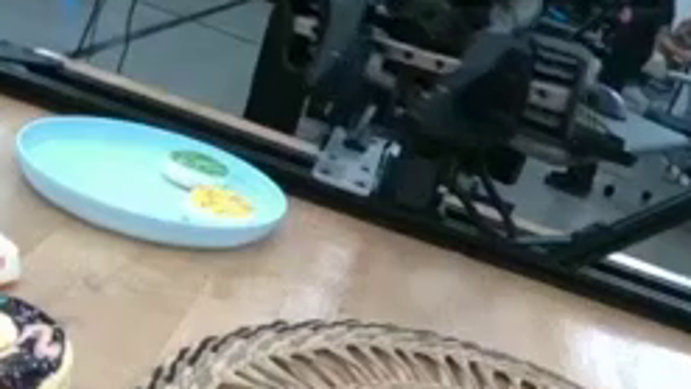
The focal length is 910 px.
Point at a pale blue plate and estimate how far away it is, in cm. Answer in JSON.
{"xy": [93, 160], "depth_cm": 62.9}
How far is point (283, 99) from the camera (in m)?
1.251
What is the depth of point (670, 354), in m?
0.722
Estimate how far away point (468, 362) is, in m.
0.566
